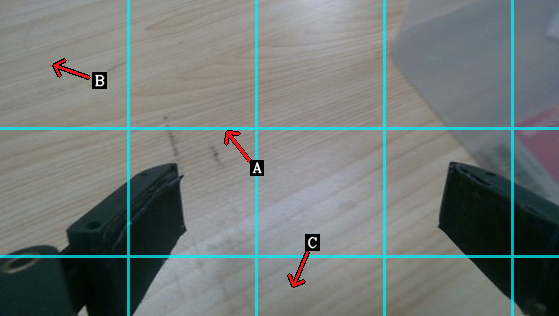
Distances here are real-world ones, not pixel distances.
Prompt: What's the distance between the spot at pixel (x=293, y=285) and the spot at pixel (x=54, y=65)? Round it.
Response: around 8 inches

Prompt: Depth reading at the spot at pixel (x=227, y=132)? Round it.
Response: around 7 inches

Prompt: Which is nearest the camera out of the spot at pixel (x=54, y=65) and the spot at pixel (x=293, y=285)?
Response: the spot at pixel (x=293, y=285)

